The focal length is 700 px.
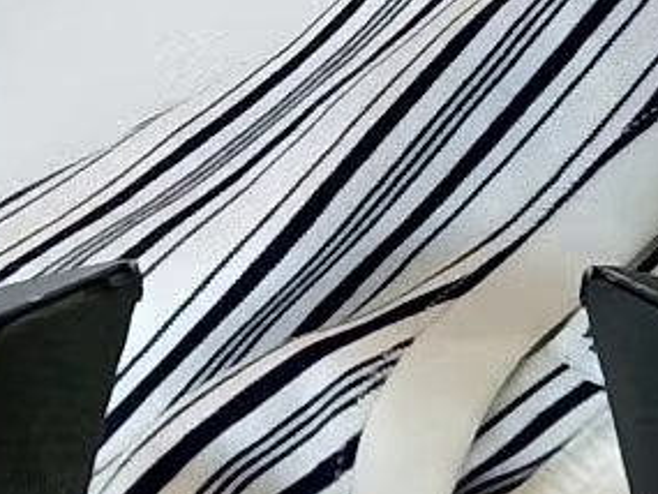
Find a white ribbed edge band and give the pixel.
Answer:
(446,425)

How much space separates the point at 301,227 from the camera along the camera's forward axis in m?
0.167

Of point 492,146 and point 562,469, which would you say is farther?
point 492,146

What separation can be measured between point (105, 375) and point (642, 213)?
0.339 feet

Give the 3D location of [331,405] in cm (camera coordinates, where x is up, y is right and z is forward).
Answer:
(-3.0, 0.1, 13.4)

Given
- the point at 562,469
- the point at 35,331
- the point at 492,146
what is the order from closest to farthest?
the point at 35,331 < the point at 562,469 < the point at 492,146

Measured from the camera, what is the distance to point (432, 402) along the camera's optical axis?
0.417 feet

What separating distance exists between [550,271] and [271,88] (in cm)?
11.0

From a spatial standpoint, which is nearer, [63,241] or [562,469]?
[562,469]

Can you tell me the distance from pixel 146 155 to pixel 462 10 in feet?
0.338

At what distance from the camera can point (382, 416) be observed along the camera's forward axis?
129 mm

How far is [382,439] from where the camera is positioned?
0.127 m

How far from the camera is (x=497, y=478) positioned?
11.8 cm

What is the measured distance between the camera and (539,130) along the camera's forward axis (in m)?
0.156

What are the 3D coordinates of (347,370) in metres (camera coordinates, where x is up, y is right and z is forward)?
(-0.024, 0.004, 0.138)

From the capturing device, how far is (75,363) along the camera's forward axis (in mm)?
84

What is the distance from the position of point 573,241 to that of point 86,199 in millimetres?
145

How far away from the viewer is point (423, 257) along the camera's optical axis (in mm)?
151
